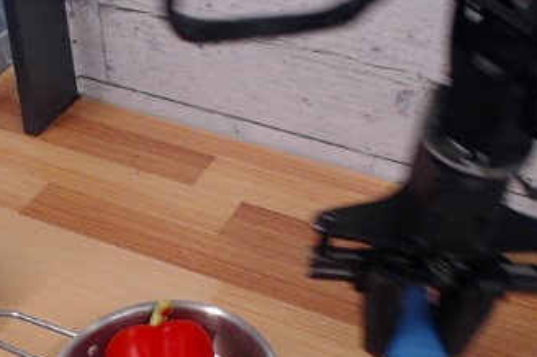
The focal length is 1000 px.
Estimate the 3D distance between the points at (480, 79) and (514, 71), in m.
0.01
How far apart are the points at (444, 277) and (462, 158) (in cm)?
7.0
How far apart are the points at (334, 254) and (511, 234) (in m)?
0.07
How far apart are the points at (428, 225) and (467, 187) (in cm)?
2.2
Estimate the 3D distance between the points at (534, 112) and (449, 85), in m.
0.03
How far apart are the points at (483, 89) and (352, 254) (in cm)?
9.2
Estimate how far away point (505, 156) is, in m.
0.35
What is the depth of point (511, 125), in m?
0.33
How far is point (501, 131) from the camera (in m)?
0.34
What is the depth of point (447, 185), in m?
0.36
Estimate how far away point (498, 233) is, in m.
0.39
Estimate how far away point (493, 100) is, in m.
0.33
